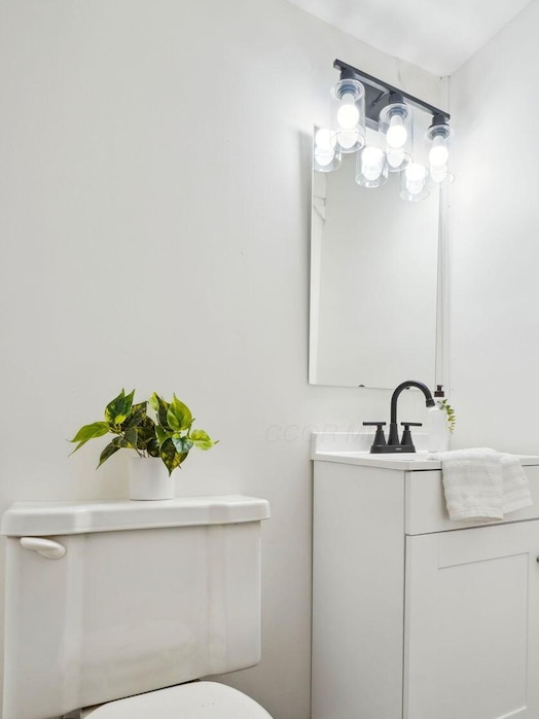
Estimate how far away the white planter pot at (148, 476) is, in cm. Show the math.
Edges: (135, 452), (135, 500)
True size ~ 10.6 cm
Size in pixels = 500 - 452 = 48 px
Focal length ~ 480 px
Distance = focal length * true size / size in pixels = 480 * 10.6 / 48 = 106.0 cm
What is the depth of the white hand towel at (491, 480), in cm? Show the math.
Edges: (442, 487), (529, 487)
True size ~ 19.7 cm
Size in pixels = 529 - 442 = 87 px
Distance = focal length * true size / size in pixels = 480 * 19.7 / 87 = 108.7 cm
